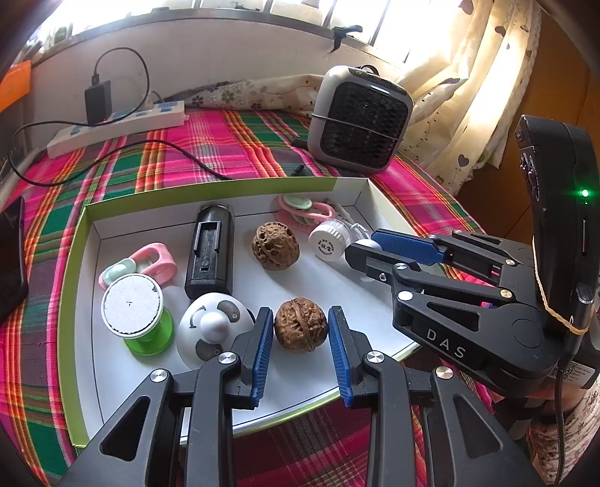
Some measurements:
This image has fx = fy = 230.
Calculate the distance from the spot at pixel (144, 108) to the spot at pixel (264, 116).
A) 219 mm B) 322 mm
A)
What is the direct line distance between the spot at pixel (315, 182) and the spot at pixel (491, 320)?
A) 247 mm B) 159 mm
B)
is the spot at pixel (264, 116) behind the spot at pixel (191, 254) depth-wise
A) No B) Yes
B)
Report the depth value at the spot at pixel (144, 108).
A) 248 mm B) 123 mm
A)
Say which is nearer to the lens: the spot at pixel (341, 152) or the spot at pixel (491, 320).
A) the spot at pixel (491, 320) B) the spot at pixel (341, 152)
A)
What's the camera depth reading for the spot at pixel (159, 184)?
A) 183 mm B) 360 mm
A)
Estimate the true distance between the spot at pixel (341, 152) and the spot at pixel (159, 184).
A) 311 mm B) 465 mm C) 695 mm D) 208 mm
D)
What's the camera depth reading for the spot at pixel (315, 182)?
A) 72 mm B) 184 mm C) 115 mm
B)
